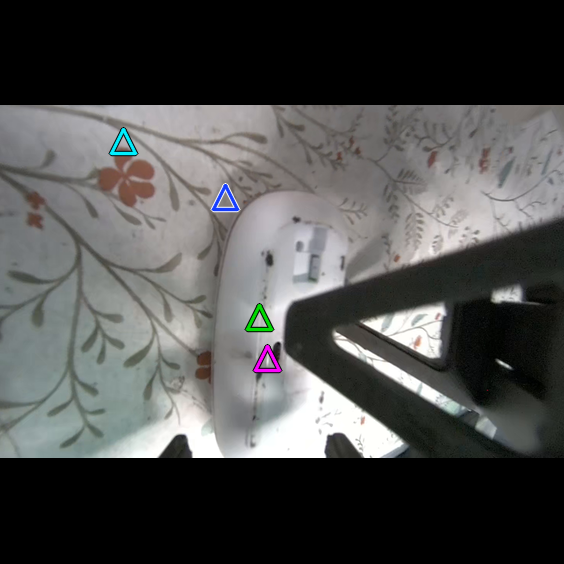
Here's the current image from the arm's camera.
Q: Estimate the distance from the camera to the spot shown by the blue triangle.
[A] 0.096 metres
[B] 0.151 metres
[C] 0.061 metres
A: A
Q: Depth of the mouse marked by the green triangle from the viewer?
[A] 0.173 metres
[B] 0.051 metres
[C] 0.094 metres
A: C
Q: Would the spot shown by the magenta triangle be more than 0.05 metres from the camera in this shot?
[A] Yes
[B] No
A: A
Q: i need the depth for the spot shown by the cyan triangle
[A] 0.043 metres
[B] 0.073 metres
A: B
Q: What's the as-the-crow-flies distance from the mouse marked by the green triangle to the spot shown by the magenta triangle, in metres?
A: 0.016 metres
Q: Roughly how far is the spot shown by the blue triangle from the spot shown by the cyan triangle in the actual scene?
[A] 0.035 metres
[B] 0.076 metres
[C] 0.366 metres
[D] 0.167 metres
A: A
